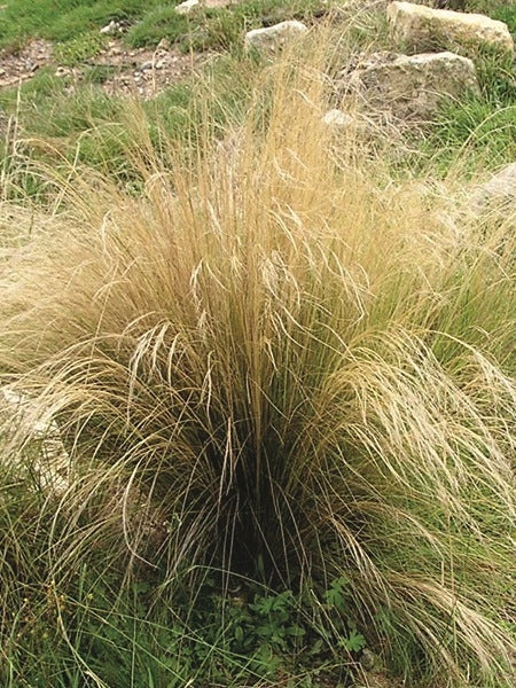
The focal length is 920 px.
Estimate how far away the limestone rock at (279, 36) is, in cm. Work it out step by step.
Edges: (244, 44), (307, 27)
Physical span ≈ 41.4 cm
Span in the image = sqrt((307 - 244)^2 + (44 - 27)^2) = 65 px
Distance = focal length * physical span / span in the image = 920 * 41.4 / 65 = 586.0 cm
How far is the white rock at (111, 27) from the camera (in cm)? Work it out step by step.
Edges: (101, 33), (119, 22)
Physical span ≈ 17.2 cm
Span in the image = sqrt((119 - 101)^2 + (33 - 22)^2) = 21 px
Distance = focal length * physical span / span in the image = 920 * 17.2 / 21 = 753.5 cm
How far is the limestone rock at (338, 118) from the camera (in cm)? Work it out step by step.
Edges: (324, 115), (352, 123)
Physical span ≈ 8.7 cm
Span in the image = sqrt((352 - 324)^2 + (123 - 115)^2) = 29 px
Distance = focal length * physical span / span in the image = 920 * 8.7 / 29 = 276.0 cm
